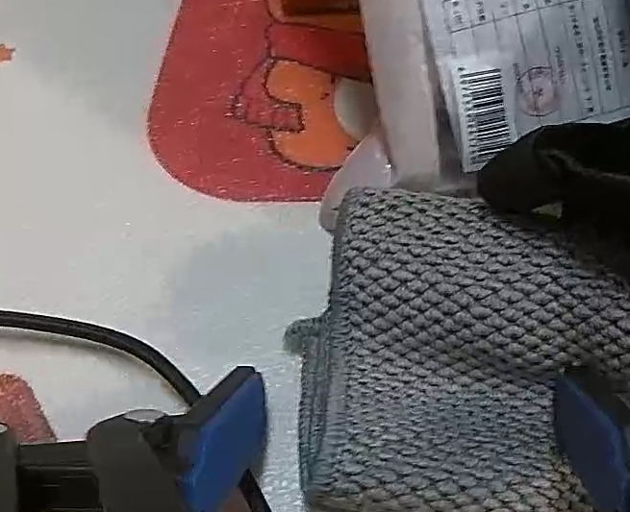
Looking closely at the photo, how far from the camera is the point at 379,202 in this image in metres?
0.175

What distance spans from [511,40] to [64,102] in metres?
0.155

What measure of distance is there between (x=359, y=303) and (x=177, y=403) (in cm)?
5.3

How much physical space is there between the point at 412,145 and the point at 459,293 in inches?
1.91

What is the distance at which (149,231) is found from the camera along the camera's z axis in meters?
0.210

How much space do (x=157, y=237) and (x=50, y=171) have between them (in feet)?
0.159

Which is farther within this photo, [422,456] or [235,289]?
[235,289]

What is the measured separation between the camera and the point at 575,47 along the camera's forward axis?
0.182 meters

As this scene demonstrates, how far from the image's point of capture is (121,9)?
10.87 inches

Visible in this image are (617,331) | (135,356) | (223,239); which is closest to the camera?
(617,331)

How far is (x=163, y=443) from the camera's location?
0.340 ft

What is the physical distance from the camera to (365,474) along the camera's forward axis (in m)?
0.152

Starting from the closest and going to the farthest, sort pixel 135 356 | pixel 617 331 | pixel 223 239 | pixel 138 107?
pixel 617 331 → pixel 135 356 → pixel 223 239 → pixel 138 107

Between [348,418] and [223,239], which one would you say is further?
[223,239]

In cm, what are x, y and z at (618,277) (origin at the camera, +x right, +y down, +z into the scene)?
(6.6, 0.5, 14.7)

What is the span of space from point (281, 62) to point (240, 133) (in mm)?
38

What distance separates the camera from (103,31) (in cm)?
26.7

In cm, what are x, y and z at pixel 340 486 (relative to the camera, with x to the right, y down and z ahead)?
(0.5, 5.1, 15.2)

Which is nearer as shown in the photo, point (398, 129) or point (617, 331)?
point (617, 331)

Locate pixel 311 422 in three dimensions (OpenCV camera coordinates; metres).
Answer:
(-0.001, 0.038, 0.164)

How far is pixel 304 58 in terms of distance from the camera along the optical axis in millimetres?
256

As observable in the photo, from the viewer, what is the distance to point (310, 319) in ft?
0.619

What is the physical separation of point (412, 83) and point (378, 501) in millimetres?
105
